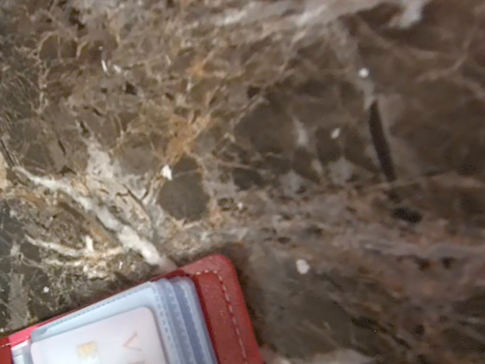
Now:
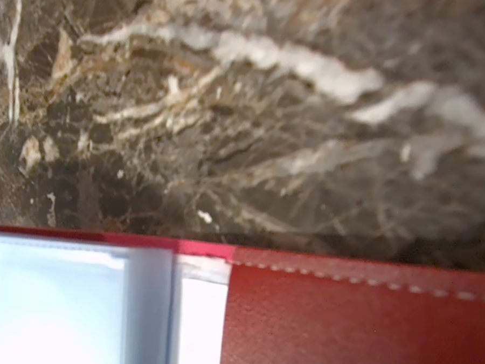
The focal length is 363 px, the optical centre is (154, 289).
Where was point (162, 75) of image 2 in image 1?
[81, 232]
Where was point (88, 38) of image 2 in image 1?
[22, 170]
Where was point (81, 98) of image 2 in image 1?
[14, 215]
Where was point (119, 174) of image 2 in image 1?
[45, 289]
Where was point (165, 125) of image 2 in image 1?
[82, 269]
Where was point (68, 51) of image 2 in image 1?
[4, 171]
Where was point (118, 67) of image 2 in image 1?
[47, 207]
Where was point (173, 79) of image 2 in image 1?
[89, 239]
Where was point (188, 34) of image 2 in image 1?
[101, 213]
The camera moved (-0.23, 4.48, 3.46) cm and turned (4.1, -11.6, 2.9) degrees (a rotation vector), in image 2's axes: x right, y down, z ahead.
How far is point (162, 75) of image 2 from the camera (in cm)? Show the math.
Match in image 1: (81, 232)
Lens distortion: small, but non-square pixels can throw off triangulation
Depth by eye ≈ 9.7 cm
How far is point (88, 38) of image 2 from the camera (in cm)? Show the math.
Match in image 1: (22, 170)
Lens distortion: small, but non-square pixels can throw off triangulation
Depth by eye ≈ 11.7 cm
